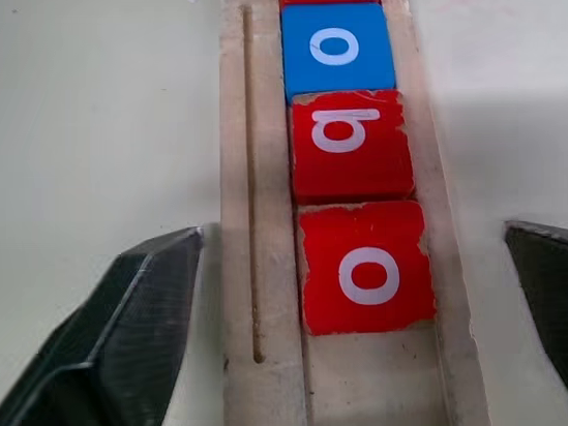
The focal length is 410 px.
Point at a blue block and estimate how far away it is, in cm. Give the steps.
Position in the image: (336, 47)
Edges: (283, 54), (388, 40)
Size in pixels = sqrt((388 - 283)^2 + (54 - 40)^2) = 106 px
True size: about 3.0 cm
Depth = focal length * true size / size in pixels = 410 * 3.0 / 106 = 11.6 cm
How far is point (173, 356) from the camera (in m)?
0.076
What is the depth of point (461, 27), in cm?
13.0
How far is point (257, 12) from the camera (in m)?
0.123
